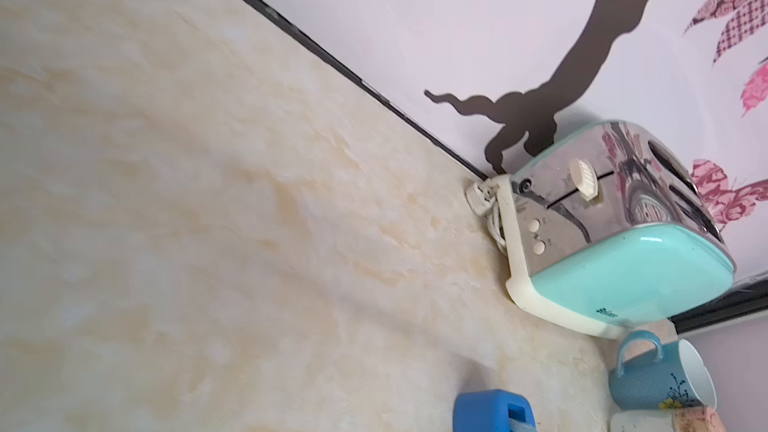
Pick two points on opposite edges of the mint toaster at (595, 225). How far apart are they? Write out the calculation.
Actual size ≈ 25.2 cm
Endpoints: (555, 144), (644, 323)
Size in pixels = sqrt((644 - 555)^2 + (323 - 144)^2) = 200 px
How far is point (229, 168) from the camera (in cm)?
31.5
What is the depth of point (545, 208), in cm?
46.0
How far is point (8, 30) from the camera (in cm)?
25.4
